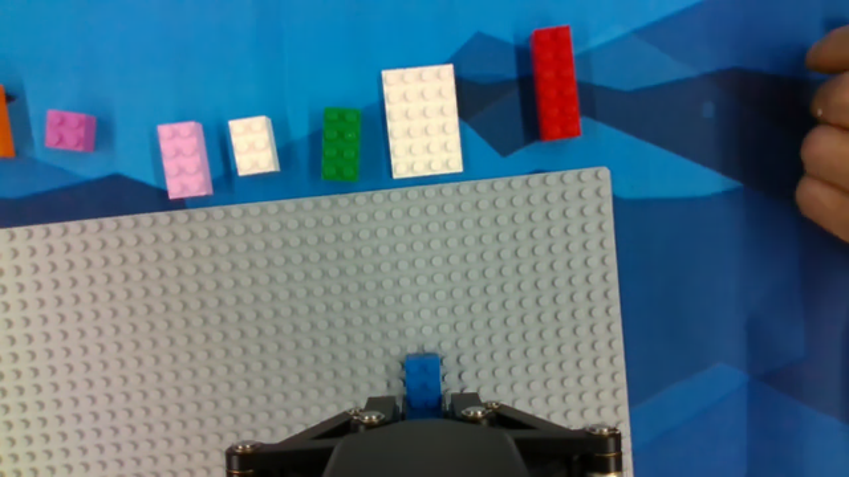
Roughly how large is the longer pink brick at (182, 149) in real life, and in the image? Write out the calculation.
True span ≈ 3.2 cm
Edges: (179, 123), (190, 196)
Apparent span = √((190 − 179)² + (196 − 123)²) = 74 px
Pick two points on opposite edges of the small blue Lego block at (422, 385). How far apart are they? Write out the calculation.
True span ≈ 1.5 cm
Edges: (406, 385), (439, 385)
Apparent span = 439 − 406 = 33 px
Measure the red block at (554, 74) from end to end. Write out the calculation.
True span ≈ 4.8 cm
Edges: (549, 27), (562, 138)
Apparent span = √((562 − 549)² + (138 − 27)²) = 112 px
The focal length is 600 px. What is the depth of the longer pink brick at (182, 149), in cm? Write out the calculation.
Distance = focal length × true span ÷ apparent span = 600 × 3.2 ÷ 74 = 25.9 cm
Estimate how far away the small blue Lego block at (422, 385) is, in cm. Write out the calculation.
Distance = focal length × true span ÷ apparent span = 600 × 1.5 ÷ 33 = 27.3 cm
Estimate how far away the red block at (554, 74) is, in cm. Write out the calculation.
Distance = focal length × true span ÷ apparent span = 600 × 4.8 ÷ 112 = 25.7 cm
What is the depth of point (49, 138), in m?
0.26
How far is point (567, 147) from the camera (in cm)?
27.7
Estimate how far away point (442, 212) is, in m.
0.28
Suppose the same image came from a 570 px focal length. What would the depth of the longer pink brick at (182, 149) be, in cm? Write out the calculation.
Distance = focal length × true span ÷ apparent span = 570 × 3.2 ÷ 74 = 24.6 cm
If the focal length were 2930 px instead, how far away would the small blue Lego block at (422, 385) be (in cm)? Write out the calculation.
Distance = focal length × true span ÷ apparent span = 2930 × 1.5 ÷ 33 = 133.2 cm
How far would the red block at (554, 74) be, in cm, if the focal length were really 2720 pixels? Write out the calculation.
Distance = focal length × true span ÷ apparent span = 2720 × 4.8 ÷ 112 = 116.6 cm
